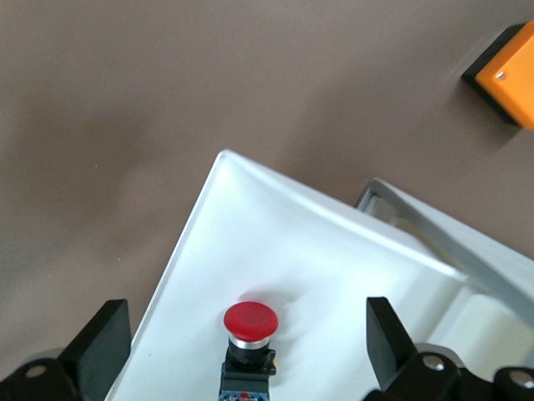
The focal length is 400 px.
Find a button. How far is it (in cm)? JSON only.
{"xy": [248, 336], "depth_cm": 27.0}
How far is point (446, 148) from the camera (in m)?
0.432
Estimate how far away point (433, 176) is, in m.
0.438
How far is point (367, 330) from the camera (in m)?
0.146
